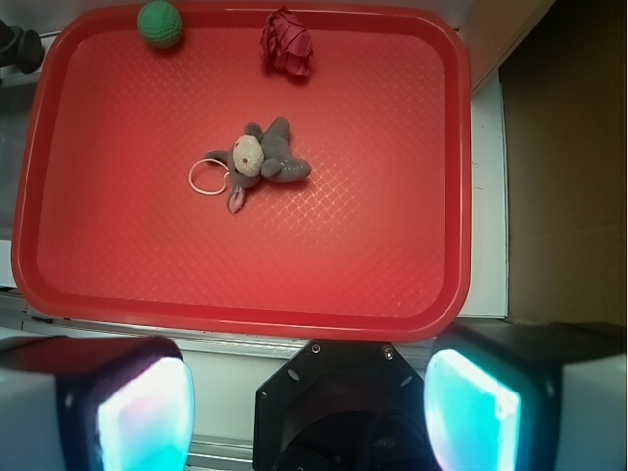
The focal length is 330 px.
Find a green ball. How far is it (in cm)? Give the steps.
Location: (160, 23)
Endpoints: (137, 24), (182, 24)
Span in pixels = 182 - 137 = 45 px
Physical span ≈ 4.1 cm
Depth = focal length × physical span / span in pixels = 330 × 4.1 / 45 = 30.1 cm
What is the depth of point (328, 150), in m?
0.306
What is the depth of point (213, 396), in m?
0.293
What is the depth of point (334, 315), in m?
0.294
